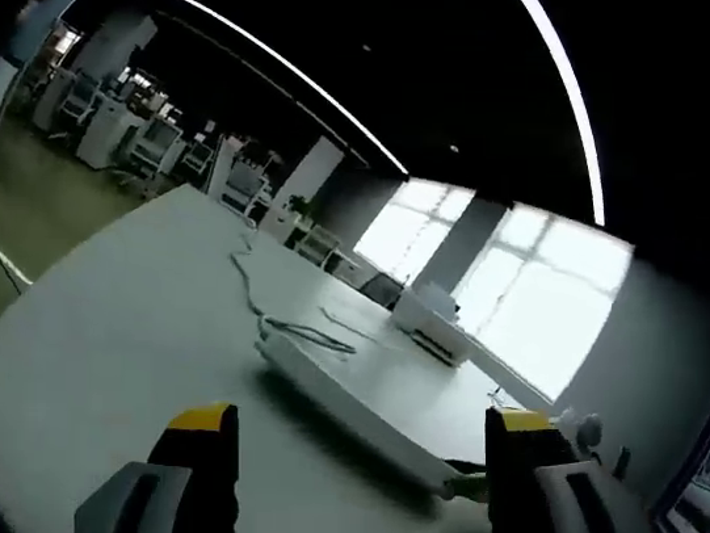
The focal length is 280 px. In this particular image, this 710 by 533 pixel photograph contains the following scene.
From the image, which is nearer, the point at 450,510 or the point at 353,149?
the point at 450,510

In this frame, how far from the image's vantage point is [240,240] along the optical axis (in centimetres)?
69.2

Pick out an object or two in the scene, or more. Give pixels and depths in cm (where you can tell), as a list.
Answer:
- table (116, 348)
- white printer (431, 331): 119.0 cm
- cable (263, 317)

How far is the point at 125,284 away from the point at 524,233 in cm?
358.6

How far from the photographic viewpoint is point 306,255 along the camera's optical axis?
3443mm

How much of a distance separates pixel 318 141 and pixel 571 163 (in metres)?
4.973

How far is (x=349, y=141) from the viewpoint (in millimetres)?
5201

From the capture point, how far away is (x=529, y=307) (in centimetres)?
250.8

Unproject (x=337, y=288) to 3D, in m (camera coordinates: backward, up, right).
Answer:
(-1.077, -0.084, -0.066)

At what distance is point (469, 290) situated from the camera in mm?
3122

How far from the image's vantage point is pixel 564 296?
7.428 ft

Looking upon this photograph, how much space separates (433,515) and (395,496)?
4.9 centimetres

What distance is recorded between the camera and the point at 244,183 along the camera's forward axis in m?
2.811

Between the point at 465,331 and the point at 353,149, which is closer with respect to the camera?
the point at 465,331

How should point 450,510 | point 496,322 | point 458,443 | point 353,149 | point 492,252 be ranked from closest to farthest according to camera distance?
point 450,510 < point 458,443 < point 496,322 < point 492,252 < point 353,149

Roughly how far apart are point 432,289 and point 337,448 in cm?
135.1

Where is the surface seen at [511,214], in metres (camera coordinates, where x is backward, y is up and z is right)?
(-3.156, 0.704, 2.030)

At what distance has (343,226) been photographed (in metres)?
5.677
